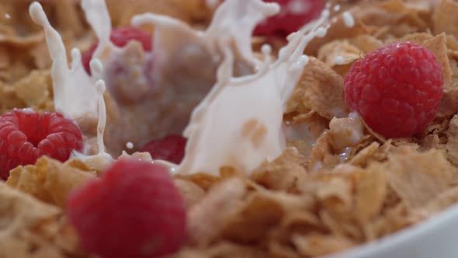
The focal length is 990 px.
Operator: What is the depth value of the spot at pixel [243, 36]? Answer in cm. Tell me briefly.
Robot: I'd say 23.2cm.
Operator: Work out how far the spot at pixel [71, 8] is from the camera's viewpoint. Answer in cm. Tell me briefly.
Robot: 27.3cm from the camera.
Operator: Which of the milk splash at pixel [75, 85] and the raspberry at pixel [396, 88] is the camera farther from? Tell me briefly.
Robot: The milk splash is further.
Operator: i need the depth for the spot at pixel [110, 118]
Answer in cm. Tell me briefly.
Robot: Maybe 22.9cm.
